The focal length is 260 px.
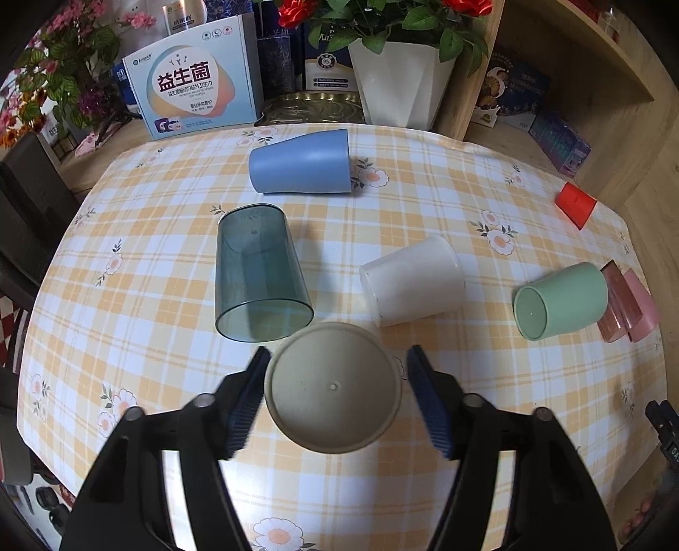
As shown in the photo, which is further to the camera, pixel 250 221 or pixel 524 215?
pixel 524 215

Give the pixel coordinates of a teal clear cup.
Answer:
(259, 271)

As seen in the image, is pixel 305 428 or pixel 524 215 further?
pixel 524 215

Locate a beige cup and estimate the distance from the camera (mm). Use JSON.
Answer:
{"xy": [333, 388], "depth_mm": 92}

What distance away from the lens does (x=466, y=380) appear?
0.193 meters

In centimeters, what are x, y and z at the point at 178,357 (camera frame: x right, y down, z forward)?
(-14.1, 6.7, 19.2)

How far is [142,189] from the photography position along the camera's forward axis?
0.301 metres

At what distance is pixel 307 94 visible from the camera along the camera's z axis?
0.488 m

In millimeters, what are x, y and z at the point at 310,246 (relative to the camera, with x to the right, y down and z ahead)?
(-26, -34, 252)

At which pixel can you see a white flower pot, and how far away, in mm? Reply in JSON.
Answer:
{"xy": [401, 91], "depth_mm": 302}

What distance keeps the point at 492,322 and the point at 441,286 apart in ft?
0.310

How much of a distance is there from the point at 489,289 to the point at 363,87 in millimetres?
350

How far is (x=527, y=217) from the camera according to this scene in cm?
29.8

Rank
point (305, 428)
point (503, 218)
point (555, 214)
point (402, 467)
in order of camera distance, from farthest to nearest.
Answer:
1. point (555, 214)
2. point (503, 218)
3. point (402, 467)
4. point (305, 428)

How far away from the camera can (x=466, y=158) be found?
33.9 cm

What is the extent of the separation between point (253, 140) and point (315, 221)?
21.0 centimetres

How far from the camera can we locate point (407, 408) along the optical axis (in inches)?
7.18

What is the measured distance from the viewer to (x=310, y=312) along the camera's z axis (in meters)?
0.180

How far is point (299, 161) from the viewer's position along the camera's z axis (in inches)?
9.37

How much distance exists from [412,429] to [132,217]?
41.3cm
